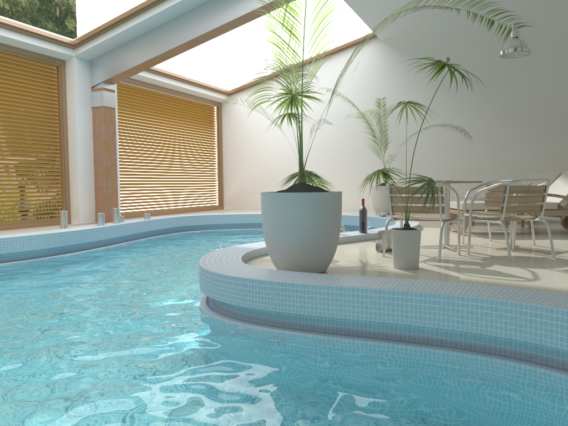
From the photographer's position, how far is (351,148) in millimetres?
12327

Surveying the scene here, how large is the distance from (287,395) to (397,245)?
6.84ft

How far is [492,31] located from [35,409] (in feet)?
37.6

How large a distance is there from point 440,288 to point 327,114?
1005cm

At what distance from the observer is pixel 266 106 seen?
43.5 feet

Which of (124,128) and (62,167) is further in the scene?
(124,128)

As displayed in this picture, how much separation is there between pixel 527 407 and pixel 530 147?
9.82 metres

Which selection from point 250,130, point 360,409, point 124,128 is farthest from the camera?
point 250,130

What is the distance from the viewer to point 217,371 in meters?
2.55

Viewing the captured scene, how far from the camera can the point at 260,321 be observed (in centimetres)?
342

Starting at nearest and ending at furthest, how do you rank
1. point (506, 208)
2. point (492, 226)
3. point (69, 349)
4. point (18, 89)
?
point (69, 349) → point (506, 208) → point (492, 226) → point (18, 89)

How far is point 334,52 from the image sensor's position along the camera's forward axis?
12.3 metres

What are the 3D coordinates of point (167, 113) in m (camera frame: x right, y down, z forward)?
(-2.88, -2.45, 12.11)

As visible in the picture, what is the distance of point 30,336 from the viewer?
3187mm

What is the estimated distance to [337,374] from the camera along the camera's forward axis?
2494 mm

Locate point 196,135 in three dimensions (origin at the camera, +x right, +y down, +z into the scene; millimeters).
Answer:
(-2354, -2100, 13255)

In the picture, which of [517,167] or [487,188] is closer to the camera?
[487,188]

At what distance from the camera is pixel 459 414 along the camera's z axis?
2.06 metres

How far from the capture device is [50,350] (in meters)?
2.90

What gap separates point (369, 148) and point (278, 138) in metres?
2.51

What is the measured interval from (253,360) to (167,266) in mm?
3397

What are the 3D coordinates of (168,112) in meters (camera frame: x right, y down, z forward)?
(-2.85, -2.46, 12.11)

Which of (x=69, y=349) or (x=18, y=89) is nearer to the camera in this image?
(x=69, y=349)
